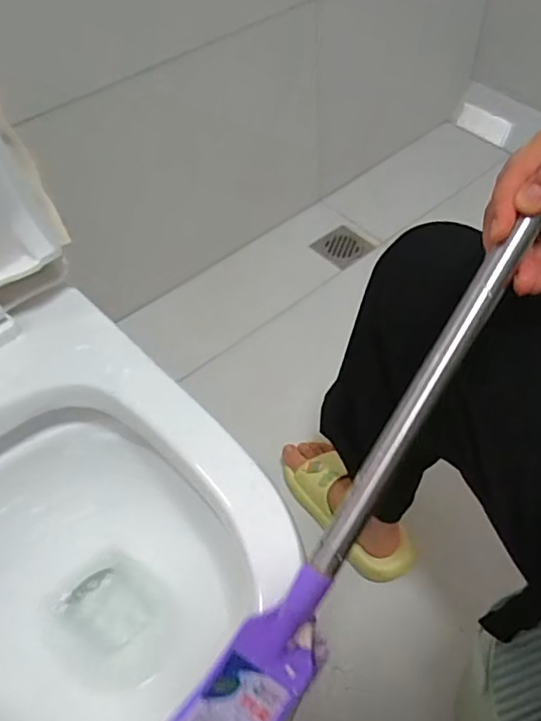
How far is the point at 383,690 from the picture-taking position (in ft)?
2.323

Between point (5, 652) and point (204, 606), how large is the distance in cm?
19.7

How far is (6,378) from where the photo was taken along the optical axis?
527 millimetres

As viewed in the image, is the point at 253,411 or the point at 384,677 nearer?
the point at 384,677

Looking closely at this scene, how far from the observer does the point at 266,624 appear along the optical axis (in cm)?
31.9

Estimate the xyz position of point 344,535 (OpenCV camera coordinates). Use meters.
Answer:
(0.042, 0.100, 0.307)

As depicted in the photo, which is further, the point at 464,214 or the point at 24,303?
the point at 464,214

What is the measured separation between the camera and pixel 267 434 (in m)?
1.054

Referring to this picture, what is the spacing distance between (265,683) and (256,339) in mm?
805

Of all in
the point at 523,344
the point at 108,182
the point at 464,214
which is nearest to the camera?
the point at 523,344

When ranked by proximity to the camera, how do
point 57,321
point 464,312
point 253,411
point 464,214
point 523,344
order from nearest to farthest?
point 464,312 → point 523,344 → point 57,321 → point 253,411 → point 464,214

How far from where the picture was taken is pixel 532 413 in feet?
1.689

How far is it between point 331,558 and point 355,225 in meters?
1.158

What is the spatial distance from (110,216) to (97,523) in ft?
3.618

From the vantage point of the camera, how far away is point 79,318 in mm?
572

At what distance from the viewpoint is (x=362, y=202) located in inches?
56.63

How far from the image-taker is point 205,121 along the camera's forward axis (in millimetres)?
1338

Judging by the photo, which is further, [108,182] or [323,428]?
[108,182]

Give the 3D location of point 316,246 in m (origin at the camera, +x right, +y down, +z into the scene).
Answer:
(0.109, -0.251, 1.308)

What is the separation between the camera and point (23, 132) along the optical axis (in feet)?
4.386

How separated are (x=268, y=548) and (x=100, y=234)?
134.3cm

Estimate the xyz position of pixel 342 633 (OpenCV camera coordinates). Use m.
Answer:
(0.100, 0.380, 0.739)

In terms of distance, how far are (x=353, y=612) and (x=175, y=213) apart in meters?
1.165
